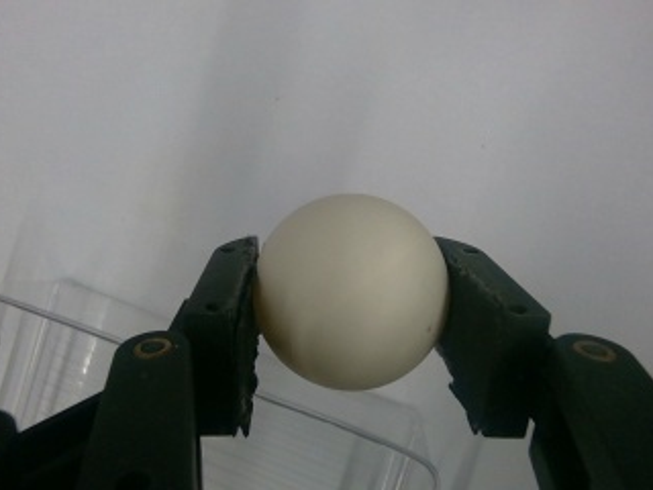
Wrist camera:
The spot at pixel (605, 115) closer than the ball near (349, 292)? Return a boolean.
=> False
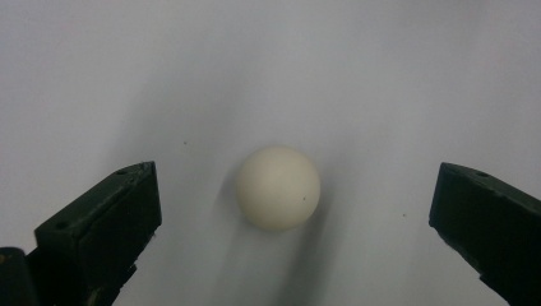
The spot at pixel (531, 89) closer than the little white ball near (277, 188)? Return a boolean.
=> False
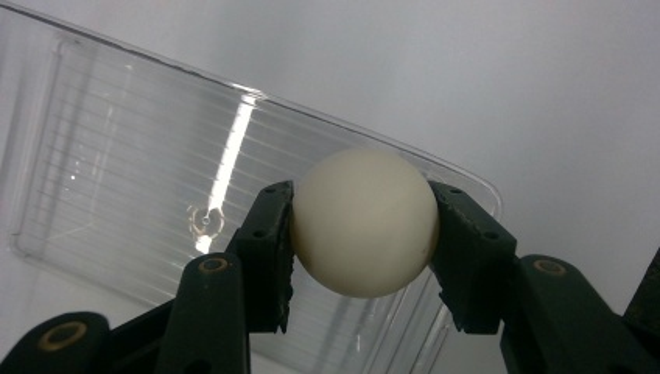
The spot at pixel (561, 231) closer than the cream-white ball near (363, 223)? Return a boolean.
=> False
